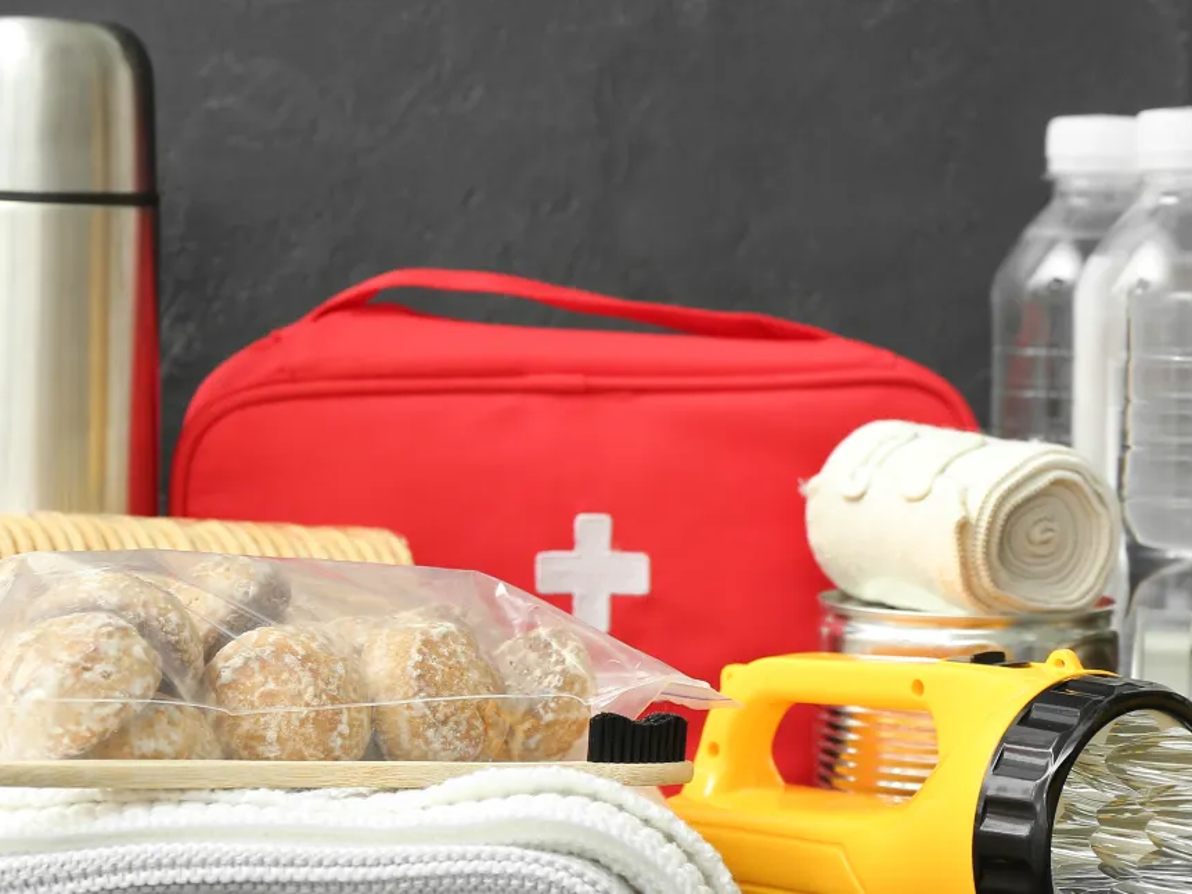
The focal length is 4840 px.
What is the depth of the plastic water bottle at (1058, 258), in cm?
180.5
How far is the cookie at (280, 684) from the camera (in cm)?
145.5
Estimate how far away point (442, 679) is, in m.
1.47
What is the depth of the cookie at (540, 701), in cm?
148.5
